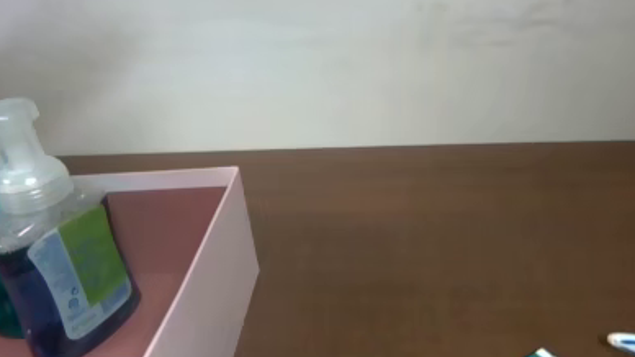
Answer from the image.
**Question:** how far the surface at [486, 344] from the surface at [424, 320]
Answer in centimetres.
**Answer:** Approximately 4.5 centimeters

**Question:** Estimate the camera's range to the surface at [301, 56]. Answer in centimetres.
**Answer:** Approximately 60.5 centimeters

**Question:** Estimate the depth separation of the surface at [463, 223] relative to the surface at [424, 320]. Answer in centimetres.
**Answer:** Approximately 10.6 centimeters

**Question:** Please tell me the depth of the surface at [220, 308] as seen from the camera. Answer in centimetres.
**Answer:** Approximately 32.1 centimeters

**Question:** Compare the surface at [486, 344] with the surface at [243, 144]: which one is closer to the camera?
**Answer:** The surface at [486, 344]

